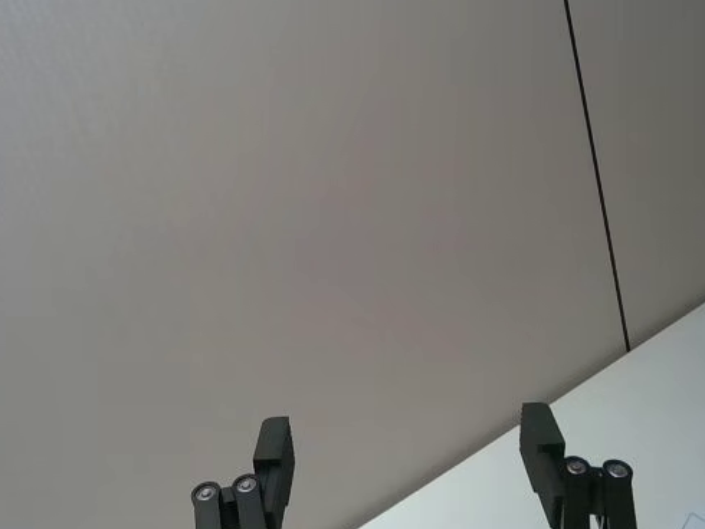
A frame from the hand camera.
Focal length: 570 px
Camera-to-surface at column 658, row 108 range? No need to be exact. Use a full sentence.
The surface at column 658, row 108 sits 515mm from the camera.
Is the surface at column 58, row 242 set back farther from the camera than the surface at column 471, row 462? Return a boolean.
false
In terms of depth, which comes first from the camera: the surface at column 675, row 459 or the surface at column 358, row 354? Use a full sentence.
Between the surface at column 675, row 459 and the surface at column 358, row 354, the one that comes first in depth is the surface at column 675, row 459.
